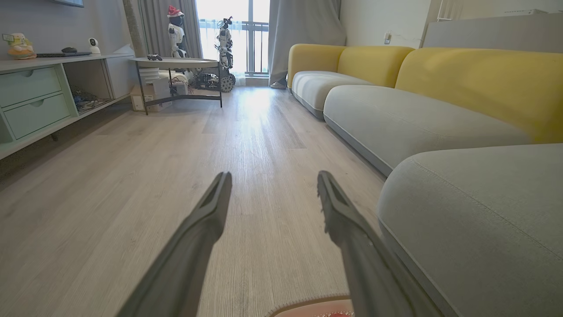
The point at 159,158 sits 1.23m from the camera.
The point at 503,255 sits 0.35m from the camera.
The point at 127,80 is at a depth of 1.89m.
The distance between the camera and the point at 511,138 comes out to 0.85m.
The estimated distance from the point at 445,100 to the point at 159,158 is 1.77m.
